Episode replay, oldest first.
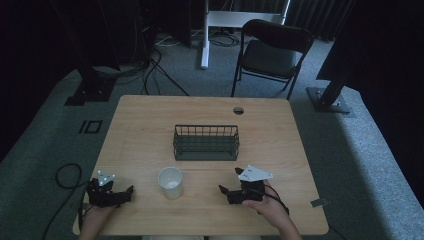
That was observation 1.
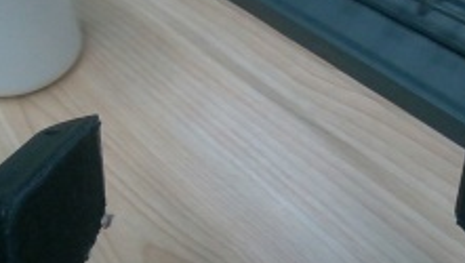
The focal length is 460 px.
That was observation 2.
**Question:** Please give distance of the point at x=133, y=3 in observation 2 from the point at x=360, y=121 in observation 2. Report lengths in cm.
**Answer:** 15.6 cm.

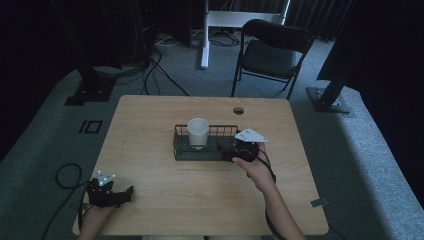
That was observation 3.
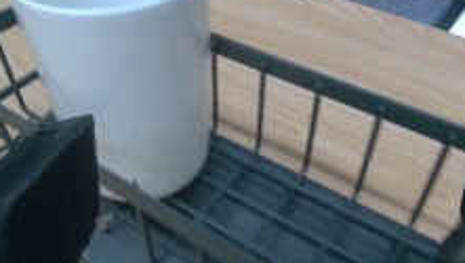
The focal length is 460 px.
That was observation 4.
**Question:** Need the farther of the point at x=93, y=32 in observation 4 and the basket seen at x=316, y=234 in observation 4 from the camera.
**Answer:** The basket seen at x=316, y=234 in observation 4.

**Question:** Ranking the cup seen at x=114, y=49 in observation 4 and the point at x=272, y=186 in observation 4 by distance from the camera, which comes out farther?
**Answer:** The point at x=272, y=186 in observation 4.

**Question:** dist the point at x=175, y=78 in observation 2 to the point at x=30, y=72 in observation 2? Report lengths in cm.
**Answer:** 7.0 cm.

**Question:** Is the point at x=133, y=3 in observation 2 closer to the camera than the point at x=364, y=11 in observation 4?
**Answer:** Yes.

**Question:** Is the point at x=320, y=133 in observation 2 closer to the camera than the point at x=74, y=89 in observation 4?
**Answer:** No.

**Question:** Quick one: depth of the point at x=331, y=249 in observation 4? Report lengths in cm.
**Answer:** 20.7 cm.

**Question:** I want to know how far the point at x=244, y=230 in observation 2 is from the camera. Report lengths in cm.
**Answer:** 18.1 cm.

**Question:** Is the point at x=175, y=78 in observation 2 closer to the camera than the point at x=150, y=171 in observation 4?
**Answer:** No.

